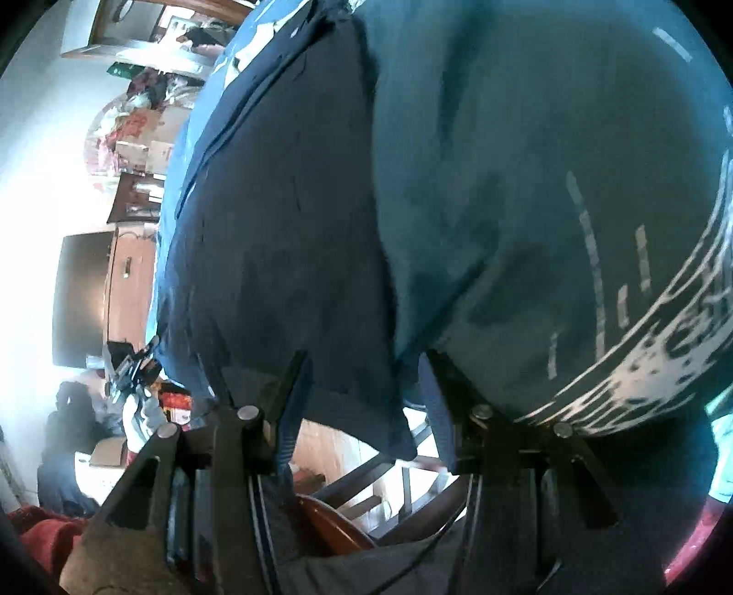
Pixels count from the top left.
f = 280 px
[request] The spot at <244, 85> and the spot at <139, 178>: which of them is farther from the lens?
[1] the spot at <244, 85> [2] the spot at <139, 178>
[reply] 2
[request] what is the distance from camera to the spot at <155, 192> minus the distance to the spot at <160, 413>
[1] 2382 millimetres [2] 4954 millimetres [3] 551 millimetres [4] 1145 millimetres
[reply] 4
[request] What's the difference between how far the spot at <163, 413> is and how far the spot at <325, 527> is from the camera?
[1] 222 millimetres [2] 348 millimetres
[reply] 1
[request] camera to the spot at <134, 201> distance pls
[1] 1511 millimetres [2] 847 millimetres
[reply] 1
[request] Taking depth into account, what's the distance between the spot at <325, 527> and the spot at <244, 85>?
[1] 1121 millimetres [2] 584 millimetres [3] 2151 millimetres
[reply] 2
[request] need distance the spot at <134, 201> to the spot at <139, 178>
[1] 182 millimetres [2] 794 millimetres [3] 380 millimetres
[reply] 1
